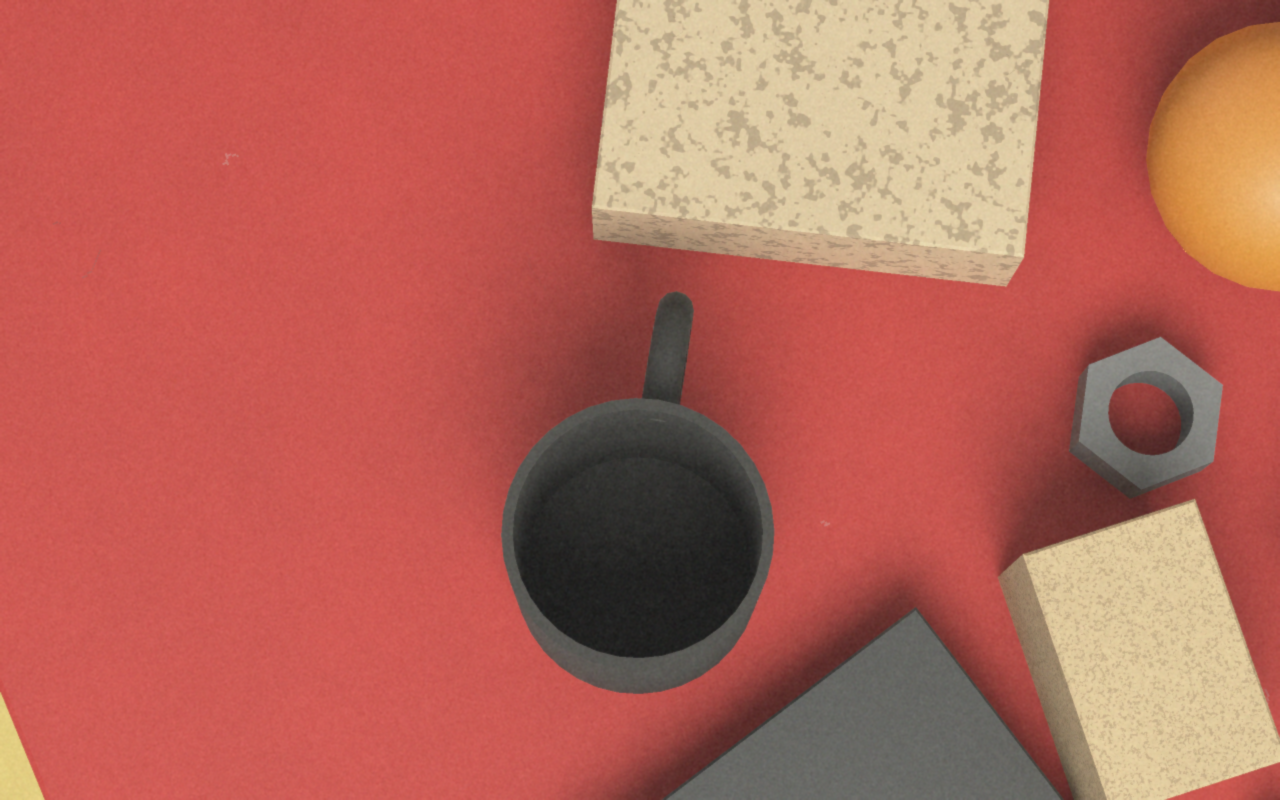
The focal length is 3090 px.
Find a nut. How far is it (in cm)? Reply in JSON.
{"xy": [1167, 377], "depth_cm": 88.1}
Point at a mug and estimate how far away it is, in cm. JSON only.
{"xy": [639, 532], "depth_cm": 88.7}
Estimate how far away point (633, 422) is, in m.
0.83
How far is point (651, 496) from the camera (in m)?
0.89
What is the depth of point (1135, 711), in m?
0.82
